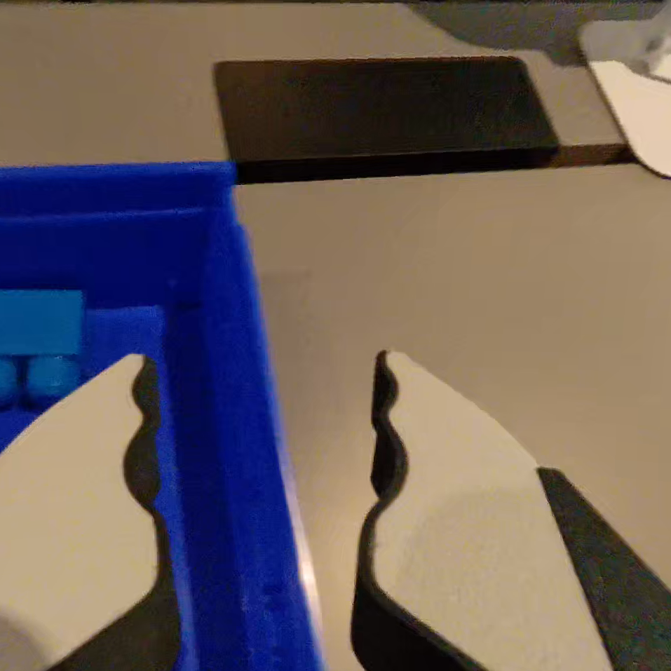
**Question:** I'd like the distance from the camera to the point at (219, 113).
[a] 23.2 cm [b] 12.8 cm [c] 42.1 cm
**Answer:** [c]

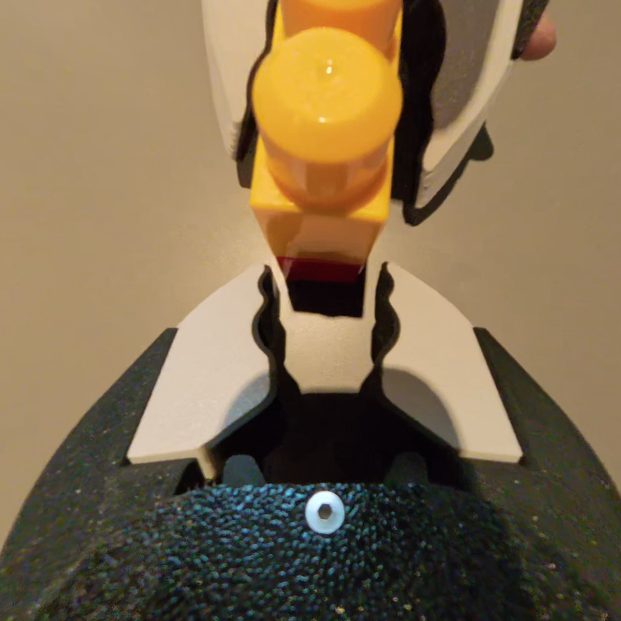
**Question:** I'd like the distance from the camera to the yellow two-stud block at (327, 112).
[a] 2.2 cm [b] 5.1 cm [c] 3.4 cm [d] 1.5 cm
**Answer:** [b]

